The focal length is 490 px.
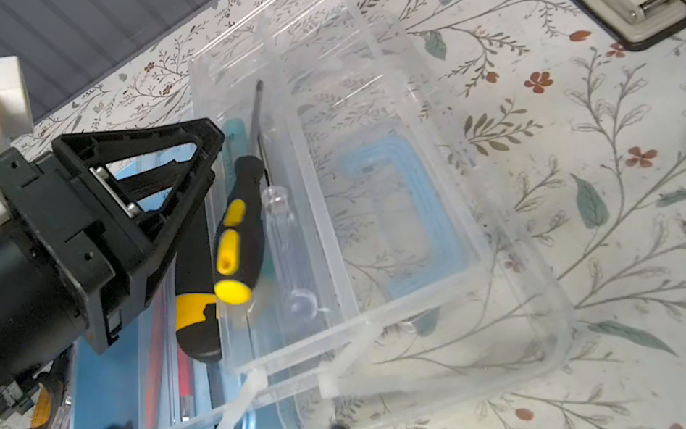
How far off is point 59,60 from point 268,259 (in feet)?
2.145

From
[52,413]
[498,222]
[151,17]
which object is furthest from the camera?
[151,17]

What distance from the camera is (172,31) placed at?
64.6cm

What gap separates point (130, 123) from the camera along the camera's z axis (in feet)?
1.936

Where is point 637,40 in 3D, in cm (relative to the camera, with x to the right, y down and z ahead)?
(17.6, -10.4, 35.0)

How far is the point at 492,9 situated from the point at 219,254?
0.301 m

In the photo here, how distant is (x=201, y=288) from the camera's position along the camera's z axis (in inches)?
11.86

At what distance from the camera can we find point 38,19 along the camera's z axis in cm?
62.8

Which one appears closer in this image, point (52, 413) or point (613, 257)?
point (613, 257)

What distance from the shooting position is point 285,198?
266 millimetres

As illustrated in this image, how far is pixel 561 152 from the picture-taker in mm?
347

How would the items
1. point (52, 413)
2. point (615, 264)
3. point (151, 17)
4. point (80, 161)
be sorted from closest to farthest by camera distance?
point (80, 161)
point (615, 264)
point (52, 413)
point (151, 17)

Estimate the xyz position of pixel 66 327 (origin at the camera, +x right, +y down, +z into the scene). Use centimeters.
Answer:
(-11.2, 4.3, 18.0)

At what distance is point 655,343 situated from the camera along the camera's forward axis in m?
0.289

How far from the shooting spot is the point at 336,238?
23.7cm

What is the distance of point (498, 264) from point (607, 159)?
8.5cm

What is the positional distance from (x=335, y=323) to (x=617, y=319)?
162 millimetres

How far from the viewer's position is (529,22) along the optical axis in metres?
0.397

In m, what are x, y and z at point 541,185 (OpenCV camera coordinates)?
(0.118, -0.019, 0.344)

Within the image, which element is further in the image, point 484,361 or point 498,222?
point 498,222

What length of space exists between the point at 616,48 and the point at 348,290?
0.841 feet

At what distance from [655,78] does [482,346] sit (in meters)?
0.184

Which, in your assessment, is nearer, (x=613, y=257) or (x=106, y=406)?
(x=613, y=257)
